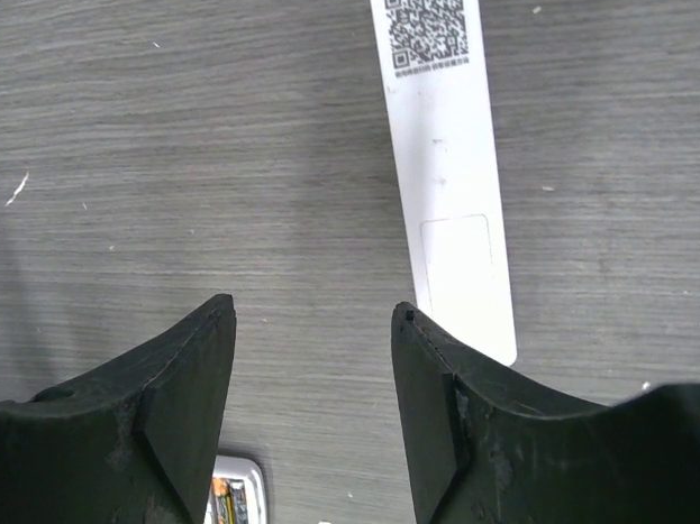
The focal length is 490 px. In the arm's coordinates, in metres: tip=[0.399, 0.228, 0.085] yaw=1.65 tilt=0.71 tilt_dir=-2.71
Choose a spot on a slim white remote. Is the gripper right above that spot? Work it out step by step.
Slim white remote: pixel (428, 30)
Going straight down, the gripper lands at: (360, 260)
Gap right in the picture ~ 0.027 m
Gap up in the picture ~ 0.088 m
Picture right, in the arm's axes = (cos(yaw), sin(yaw)) = (cos(1.65), sin(1.65)) = (-0.079, 0.997)
Picture up, in the arm's axes = (-sin(yaw), cos(yaw)) = (-0.997, -0.079)
Move = gap right * picture right + gap up * picture up = 0.027 * (-0.079, 0.997) + 0.088 * (-0.997, -0.079) = (-0.090, 0.020) m
Goal = tip + move = (0.399, 0.228) + (-0.090, 0.020) = (0.309, 0.248) m
Length of the move = sqrt((-0.090)**2 + 0.020**2) = 0.092 m
Lined up (within 0.02 m)? 0.092 >= 0.02, so no
